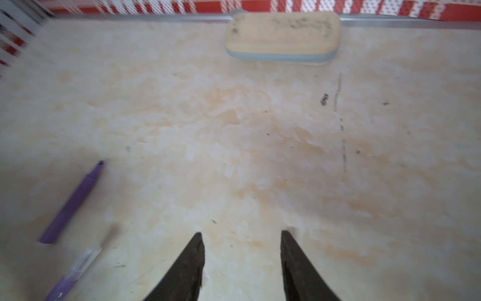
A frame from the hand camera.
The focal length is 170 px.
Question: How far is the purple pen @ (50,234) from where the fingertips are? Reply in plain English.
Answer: The purple pen @ (50,234) sits 300 mm from the gripper's fingertips.

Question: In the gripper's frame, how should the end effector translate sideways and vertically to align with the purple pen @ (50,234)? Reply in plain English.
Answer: To line the gripper up with the purple pen @ (50,234) in its own frame, it should move 262 mm to the left and 113 mm down.

